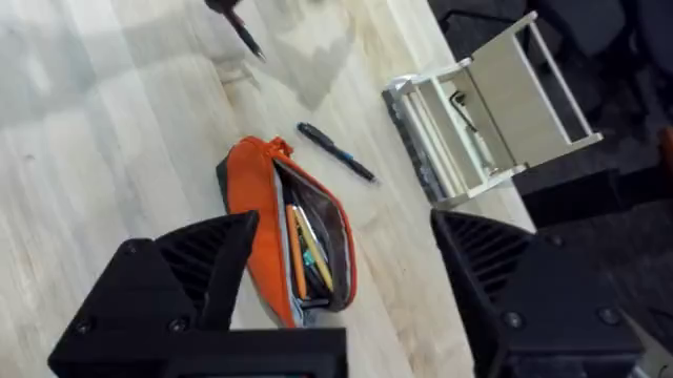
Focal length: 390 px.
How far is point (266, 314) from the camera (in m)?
0.45
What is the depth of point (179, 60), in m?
0.49
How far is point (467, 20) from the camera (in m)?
1.95
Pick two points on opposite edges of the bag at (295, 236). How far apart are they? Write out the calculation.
Physical span ≈ 20.5 cm
Endpoints: (259, 139), (321, 306)
Span in the image = √((321 - 259)² + (306 - 139)²) = 178 px
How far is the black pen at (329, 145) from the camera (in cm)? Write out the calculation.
Physical span ≈ 13.3 cm
Endpoints: (299, 123), (375, 180)
Span in the image = √((375 - 299)² + (180 - 123)²) = 95 px
Depth = focal length × physical span / span in the image = 390 × 13.3 / 95 = 54.6 cm
